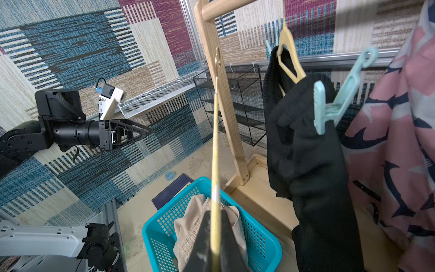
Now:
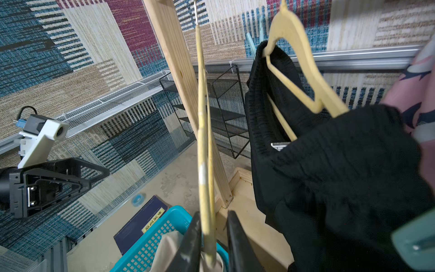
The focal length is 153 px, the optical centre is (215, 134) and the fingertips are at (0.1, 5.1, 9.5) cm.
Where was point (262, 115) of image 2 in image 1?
[273, 97]
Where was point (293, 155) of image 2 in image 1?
[283, 106]
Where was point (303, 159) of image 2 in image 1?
[287, 107]
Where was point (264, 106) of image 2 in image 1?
[275, 91]
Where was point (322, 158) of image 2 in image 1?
[295, 104]
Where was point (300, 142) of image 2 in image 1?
[286, 98]
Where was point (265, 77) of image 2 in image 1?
[278, 72]
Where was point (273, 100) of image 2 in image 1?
[282, 89]
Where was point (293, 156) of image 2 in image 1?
[283, 106]
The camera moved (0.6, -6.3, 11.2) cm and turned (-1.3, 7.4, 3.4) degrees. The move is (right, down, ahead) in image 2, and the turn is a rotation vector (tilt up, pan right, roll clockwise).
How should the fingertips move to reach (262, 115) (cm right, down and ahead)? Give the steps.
Match in image 1: (273, 97)
Lens distortion: small, but non-square pixels can throw off triangulation
Depth by eye ≈ 23.4 cm
Right of the camera ≈ 7.3 cm
Down from the camera ≈ -2.8 cm
Offset = (right, down, depth) - fingertips = (7.3, -2.8, 23.4) - (0.1, 5.1, 9.5) = (7.2, -7.9, 13.9) cm
Would the fingertips close on that exact spot? no
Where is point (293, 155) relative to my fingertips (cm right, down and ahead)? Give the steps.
Match in image 1: (283, 106)
Lens distortion: small
With the camera's turn undone = (283, 106) rotated by (1.3, -7.4, -3.4) degrees = (259, 101)
Shift in y = 101 - 155 = -54 px
Pixels from centre = 101 - 134 = -33 px
Depth = (focal length * move down - pixels from centre * move ahead) / shift = (153 * (-6.3) - (-33) * 11.2) / (-54) = (-963.9 - (-369.6)) / (-54) = -594.3 / (-54) = 11.0 cm
Right of the camera = (x - centre x) * depth / focal length = (293 - 215) * 11.0 / 153 = 5.6 cm
Down from the camera = (y - centre y) * depth / focal length = (155 - 134) * 11.0 / 153 = 1.5 cm
Offset = (right, down, depth) - fingertips = (5.6, 1.5, 11.0) - (0.1, 5.1, 9.5) = (5.5, -3.6, 1.5) cm
Would the fingertips close on that exact spot? no
